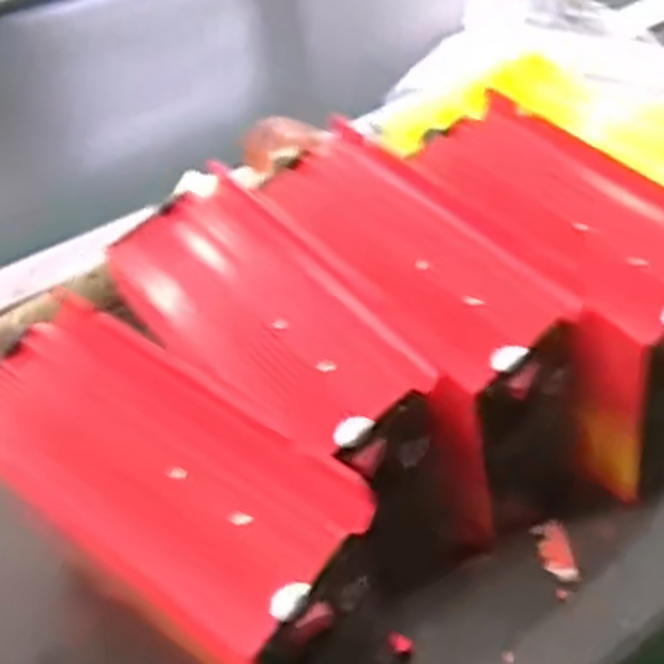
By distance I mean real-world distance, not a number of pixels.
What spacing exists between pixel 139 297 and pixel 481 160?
7.27 inches

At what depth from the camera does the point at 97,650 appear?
474mm

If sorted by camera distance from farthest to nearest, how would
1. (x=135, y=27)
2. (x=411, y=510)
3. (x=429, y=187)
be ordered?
(x=135, y=27) → (x=429, y=187) → (x=411, y=510)

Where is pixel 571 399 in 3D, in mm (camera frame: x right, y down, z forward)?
(106, 30, 447)

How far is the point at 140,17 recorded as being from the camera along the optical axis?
105.1 centimetres

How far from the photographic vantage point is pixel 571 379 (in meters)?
0.440

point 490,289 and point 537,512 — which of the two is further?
point 537,512

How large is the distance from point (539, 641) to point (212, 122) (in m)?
0.826

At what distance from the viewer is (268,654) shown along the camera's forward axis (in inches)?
12.94

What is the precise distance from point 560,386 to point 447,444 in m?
0.057

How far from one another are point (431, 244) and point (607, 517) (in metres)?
0.177

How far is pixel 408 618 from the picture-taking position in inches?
19.17

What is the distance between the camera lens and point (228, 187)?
48.2 centimetres

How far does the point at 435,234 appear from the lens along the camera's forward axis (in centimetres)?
47.2

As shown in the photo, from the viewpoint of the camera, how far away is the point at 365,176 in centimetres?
50.2

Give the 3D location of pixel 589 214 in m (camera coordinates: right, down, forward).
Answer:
(0.121, -0.055, 0.474)

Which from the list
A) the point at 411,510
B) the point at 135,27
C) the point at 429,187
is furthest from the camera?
the point at 135,27

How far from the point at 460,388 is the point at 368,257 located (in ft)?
0.277

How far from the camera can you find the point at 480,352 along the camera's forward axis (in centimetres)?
41.4

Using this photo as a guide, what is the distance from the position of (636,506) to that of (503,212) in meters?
0.171

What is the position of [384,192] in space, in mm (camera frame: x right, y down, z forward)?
(26, -68, 491)

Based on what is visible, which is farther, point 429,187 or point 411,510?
point 429,187
